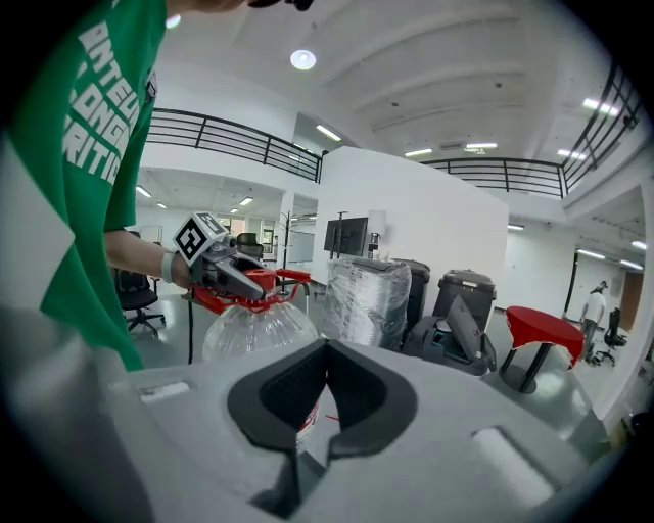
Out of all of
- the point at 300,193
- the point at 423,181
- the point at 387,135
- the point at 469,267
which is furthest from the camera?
the point at 387,135

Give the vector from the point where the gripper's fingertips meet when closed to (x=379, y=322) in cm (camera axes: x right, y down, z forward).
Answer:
(36.6, 34.2, 94.3)

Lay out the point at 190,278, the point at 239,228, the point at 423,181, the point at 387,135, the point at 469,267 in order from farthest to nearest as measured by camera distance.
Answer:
1. the point at 239,228
2. the point at 387,135
3. the point at 423,181
4. the point at 469,267
5. the point at 190,278

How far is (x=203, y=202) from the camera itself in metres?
4.62

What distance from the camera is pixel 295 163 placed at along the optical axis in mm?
3612

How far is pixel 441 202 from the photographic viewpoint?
1.85 m

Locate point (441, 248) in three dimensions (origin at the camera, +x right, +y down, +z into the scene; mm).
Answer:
(1595, -263, 1914)

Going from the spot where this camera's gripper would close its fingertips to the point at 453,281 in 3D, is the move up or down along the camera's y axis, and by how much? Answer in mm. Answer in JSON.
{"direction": "down", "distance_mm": 82}

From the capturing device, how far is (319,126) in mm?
4364

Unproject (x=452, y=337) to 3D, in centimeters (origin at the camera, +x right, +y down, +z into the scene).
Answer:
(79.2, 45.4, 79.6)

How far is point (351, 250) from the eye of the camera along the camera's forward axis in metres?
2.67

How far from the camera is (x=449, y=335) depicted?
2.715 feet

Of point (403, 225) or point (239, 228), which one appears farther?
point (239, 228)

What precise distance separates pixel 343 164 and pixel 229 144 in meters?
2.52

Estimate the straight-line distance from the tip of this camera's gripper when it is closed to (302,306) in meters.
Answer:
2.71

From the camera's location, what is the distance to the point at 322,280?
152.58 inches

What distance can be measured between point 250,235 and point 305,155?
325.9 centimetres

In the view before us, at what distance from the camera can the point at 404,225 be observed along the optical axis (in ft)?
7.57

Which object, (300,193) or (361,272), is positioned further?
(300,193)

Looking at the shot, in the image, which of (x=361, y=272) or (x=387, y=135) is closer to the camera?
(x=361, y=272)

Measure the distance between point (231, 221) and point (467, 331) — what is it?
29.062 feet

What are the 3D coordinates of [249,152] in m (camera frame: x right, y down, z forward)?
(-1.721, -2.483, 2.694)

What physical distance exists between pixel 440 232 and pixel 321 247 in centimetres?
263.3

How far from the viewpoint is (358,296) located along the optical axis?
3.722ft

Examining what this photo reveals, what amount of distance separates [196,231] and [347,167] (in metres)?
3.65

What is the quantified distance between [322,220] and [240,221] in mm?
5702

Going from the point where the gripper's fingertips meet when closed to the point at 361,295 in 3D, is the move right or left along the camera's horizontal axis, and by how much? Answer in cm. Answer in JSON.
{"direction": "right", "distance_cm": 24.1}
